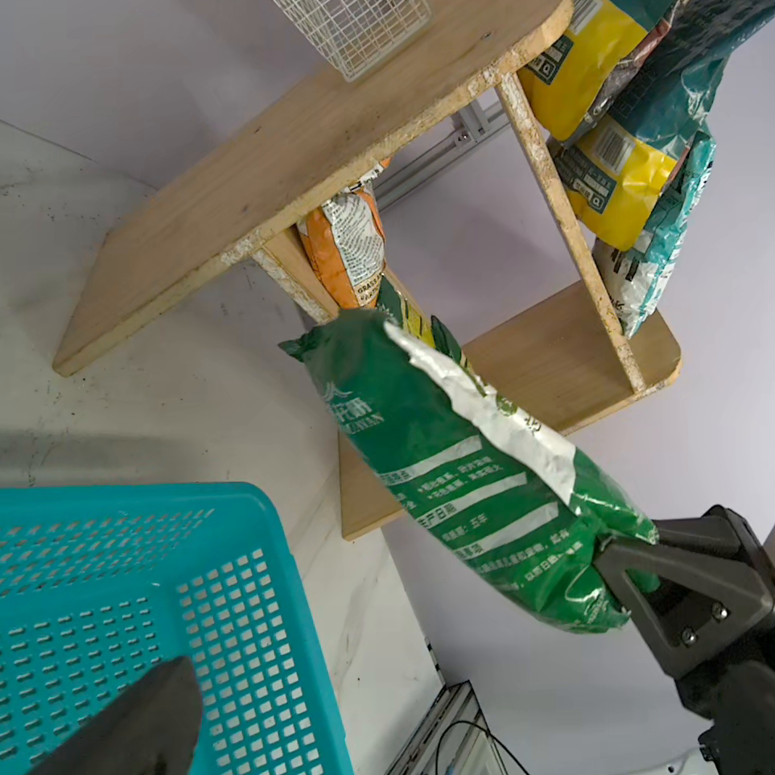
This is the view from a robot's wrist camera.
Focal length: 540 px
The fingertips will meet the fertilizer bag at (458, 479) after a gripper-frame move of 0.4 cm to the left, 5.3 cm down and 13.3 cm forward.
